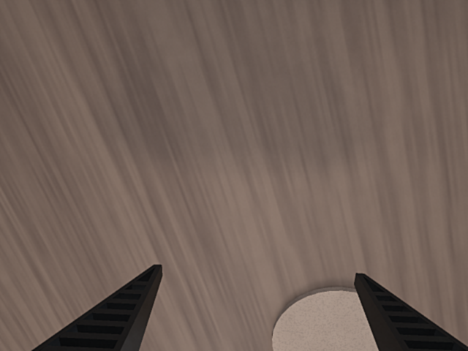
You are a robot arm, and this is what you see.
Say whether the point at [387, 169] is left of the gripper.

no

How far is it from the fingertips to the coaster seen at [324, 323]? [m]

0.126 metres

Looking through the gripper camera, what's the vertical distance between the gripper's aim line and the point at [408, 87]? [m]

up: 0.071 metres

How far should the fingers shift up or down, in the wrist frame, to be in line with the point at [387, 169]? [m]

up: 0.023 metres

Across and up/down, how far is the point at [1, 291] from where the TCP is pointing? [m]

left: 0.193 metres and down: 0.084 metres

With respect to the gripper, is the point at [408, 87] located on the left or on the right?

right

